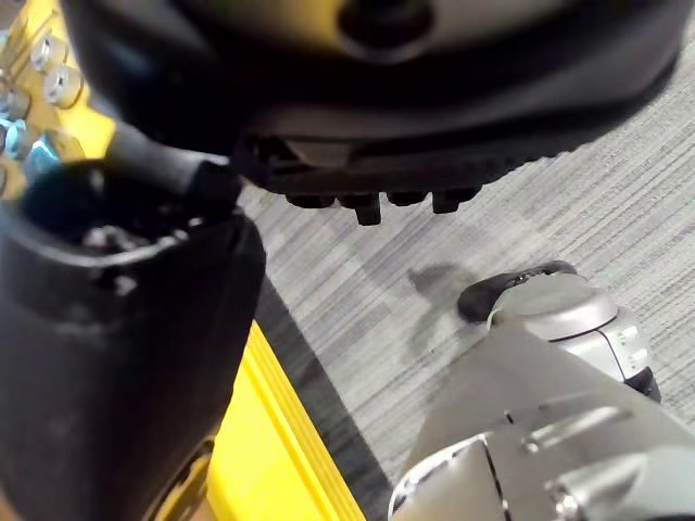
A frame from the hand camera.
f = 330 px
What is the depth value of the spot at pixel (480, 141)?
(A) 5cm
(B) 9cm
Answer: A
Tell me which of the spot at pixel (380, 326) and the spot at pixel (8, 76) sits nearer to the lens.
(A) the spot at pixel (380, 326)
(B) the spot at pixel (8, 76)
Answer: A
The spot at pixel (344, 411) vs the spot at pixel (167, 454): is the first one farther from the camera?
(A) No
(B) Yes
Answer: B
